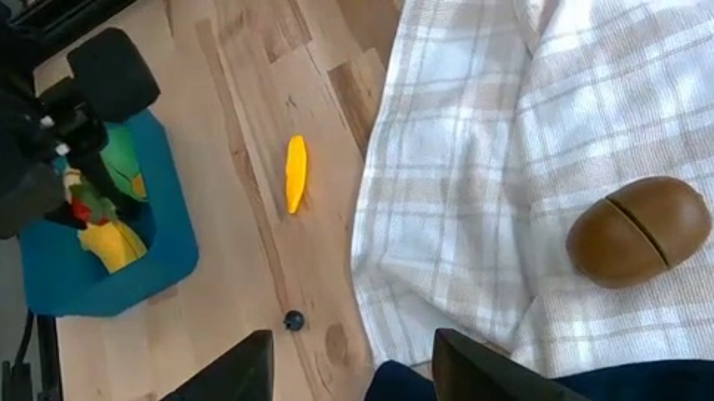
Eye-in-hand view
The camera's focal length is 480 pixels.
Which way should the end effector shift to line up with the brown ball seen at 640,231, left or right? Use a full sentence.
Relative to the end effector, the brown ball seen at 640,231 falls on the right.
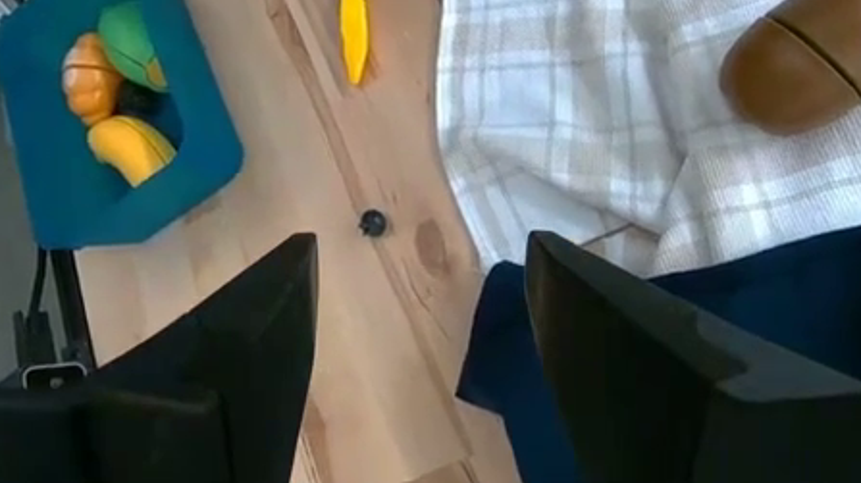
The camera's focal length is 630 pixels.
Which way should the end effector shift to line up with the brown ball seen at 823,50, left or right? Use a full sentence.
Relative to the end effector, the brown ball seen at 823,50 falls on the right.
